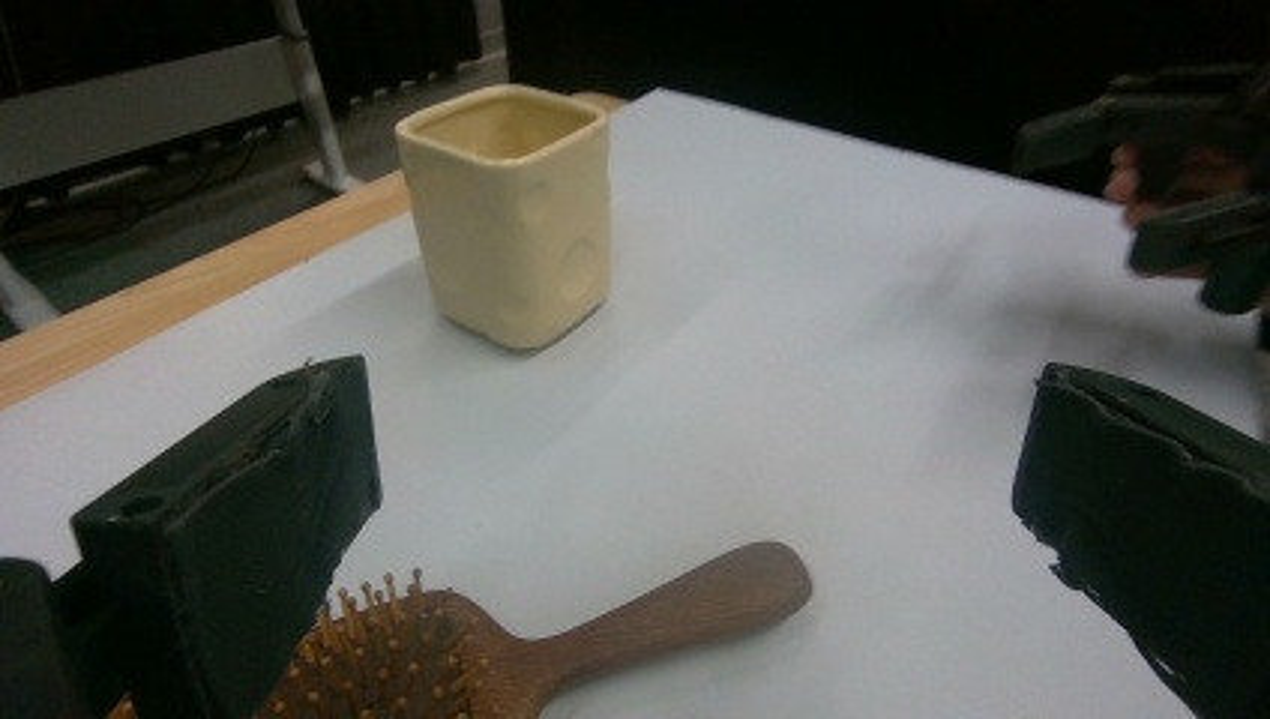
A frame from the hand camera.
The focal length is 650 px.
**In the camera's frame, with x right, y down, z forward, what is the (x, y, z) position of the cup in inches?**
(-1.6, -1.8, 12.3)

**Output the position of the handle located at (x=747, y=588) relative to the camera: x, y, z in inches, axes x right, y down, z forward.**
(1.6, 3.2, 9.0)

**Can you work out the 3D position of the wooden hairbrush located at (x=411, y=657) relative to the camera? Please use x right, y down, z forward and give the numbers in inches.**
(-2.6, 3.6, 7.8)

